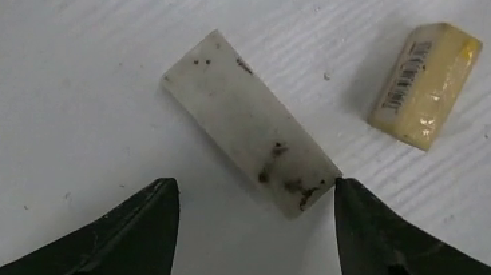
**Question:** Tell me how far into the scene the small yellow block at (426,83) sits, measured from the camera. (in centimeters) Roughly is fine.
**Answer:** roughly 14cm

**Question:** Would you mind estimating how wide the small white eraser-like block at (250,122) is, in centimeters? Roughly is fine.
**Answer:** roughly 2cm

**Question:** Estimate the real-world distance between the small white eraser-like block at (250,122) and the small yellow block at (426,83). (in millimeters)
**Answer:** roughly 50mm

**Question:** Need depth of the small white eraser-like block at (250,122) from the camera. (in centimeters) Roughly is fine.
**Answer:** roughly 15cm

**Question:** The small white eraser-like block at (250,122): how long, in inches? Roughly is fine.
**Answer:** roughly 2in

